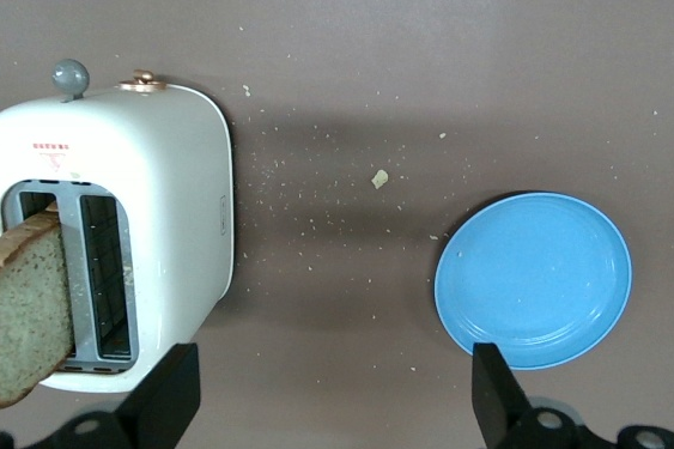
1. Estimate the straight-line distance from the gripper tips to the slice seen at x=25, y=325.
24.9 cm
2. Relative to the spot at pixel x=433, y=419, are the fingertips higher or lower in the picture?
higher
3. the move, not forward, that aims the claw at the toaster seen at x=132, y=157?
14.4 cm to the left, then 6.3 cm up
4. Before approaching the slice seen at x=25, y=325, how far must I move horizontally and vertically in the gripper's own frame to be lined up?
20.9 cm to the left, then 4.4 cm down
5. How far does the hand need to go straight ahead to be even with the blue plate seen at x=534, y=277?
31.6 cm
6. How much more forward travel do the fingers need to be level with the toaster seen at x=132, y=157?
14.6 cm
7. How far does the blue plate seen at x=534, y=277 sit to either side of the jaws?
18.5 cm to the right
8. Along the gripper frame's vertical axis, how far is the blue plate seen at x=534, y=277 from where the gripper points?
7.0 cm down
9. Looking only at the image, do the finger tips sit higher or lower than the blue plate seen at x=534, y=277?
lower
